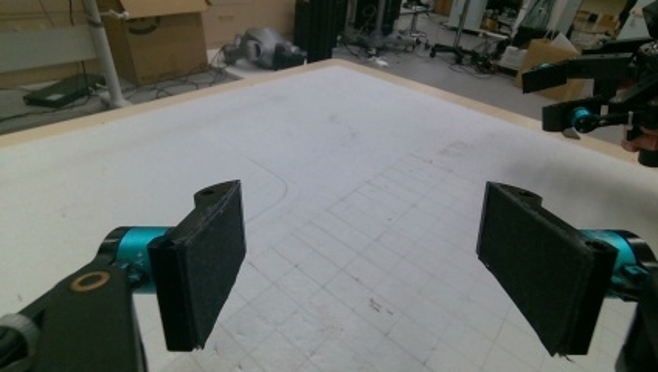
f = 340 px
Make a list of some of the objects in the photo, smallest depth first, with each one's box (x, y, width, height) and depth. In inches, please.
- black flat device: [23, 73, 81, 35], 70.1 in
- brown cardboard box: [98, 0, 110, 85], 81.7 in
- brown cardboard box: [596, 14, 23, 17], 148.8 in

